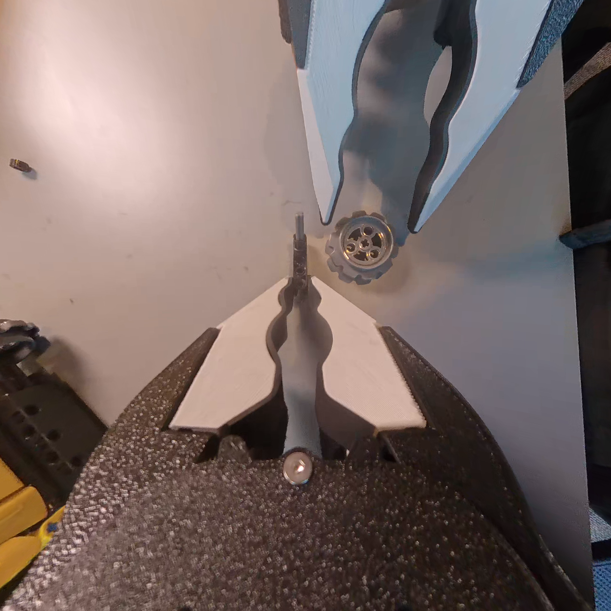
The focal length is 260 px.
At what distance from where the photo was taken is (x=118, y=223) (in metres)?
0.154

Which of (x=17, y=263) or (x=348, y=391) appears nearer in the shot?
(x=348, y=391)

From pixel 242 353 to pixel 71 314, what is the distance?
13.5 cm

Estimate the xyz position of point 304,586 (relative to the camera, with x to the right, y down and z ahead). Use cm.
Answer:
(0.0, 4.2, 3.8)

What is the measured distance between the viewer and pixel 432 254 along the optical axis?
0.522 ft

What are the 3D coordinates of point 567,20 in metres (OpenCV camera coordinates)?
(0.086, -0.093, 0.084)

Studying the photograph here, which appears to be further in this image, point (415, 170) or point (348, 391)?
point (415, 170)

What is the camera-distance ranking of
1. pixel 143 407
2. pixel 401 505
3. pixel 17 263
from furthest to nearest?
pixel 17 263, pixel 143 407, pixel 401 505

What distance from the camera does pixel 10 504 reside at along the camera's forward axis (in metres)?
0.098

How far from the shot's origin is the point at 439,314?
157 millimetres

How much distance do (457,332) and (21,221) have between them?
10.65 inches

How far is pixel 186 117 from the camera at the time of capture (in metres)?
0.158

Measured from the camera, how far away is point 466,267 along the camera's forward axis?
0.522 ft

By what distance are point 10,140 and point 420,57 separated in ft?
0.846

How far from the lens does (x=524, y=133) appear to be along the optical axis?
163 mm

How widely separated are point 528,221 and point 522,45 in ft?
0.343

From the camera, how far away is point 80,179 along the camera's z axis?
155 mm
